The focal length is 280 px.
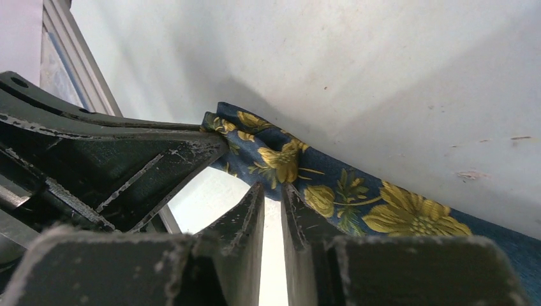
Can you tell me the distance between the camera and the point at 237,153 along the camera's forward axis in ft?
0.553

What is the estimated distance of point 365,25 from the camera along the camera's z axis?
0.120 m

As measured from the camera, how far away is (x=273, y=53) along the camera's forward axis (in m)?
0.155

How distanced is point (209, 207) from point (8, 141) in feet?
0.458

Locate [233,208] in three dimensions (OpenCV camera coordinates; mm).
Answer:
(-15, 21, 104)

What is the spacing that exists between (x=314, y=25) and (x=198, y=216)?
191 mm

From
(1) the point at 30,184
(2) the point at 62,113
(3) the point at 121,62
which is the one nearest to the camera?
(1) the point at 30,184

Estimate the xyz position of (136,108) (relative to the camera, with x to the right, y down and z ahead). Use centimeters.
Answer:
(-13.9, -4.5, 27.7)

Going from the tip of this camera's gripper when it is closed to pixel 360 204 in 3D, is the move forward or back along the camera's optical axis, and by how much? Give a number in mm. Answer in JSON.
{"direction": "back", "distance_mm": 19}

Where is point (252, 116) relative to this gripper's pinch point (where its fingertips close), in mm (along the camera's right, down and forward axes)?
(-12, -40, 17)

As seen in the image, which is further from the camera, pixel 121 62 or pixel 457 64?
pixel 121 62

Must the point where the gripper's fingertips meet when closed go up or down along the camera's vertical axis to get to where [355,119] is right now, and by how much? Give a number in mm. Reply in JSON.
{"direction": "up", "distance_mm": 34}

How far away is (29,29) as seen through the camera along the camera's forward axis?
0.403 meters

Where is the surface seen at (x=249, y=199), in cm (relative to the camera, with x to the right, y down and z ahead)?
(-1.0, 2.0, 12.0)

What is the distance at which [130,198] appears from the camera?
16.2 centimetres

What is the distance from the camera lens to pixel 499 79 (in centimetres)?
9.6

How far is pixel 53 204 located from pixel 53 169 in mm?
18

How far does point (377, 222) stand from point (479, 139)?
53 millimetres

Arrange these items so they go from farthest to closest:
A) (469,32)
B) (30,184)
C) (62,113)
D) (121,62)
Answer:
1. (121,62)
2. (62,113)
3. (30,184)
4. (469,32)

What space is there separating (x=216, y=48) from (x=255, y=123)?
6.2 centimetres

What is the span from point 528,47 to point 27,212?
21.8 centimetres

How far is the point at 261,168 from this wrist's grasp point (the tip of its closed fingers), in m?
0.013

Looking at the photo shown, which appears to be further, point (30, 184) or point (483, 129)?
point (30, 184)

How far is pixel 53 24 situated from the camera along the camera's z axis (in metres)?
0.373

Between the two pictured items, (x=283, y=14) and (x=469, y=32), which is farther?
(x=283, y=14)

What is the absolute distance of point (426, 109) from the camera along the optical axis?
11.3 cm

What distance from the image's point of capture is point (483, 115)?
0.101 m
